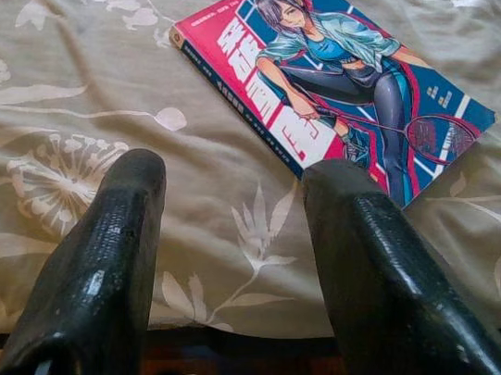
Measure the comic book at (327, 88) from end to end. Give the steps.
Physical span ≈ 20.3 cm
Edge pixels: (221, 0), (435, 177)
Apparent span = √((435 − 221)² + (177 − 0)²) = 278 px
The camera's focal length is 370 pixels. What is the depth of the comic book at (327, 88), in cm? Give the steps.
Distance from the camera = focal length × physical span ÷ apparent span = 370 × 20.3 ÷ 278 = 27.0 cm
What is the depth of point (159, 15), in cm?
29.5
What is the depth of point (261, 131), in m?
0.254
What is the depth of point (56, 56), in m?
0.266
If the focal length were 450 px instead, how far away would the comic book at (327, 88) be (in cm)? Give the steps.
Distance from the camera = focal length × physical span ÷ apparent span = 450 × 20.3 ÷ 278 = 32.9 cm
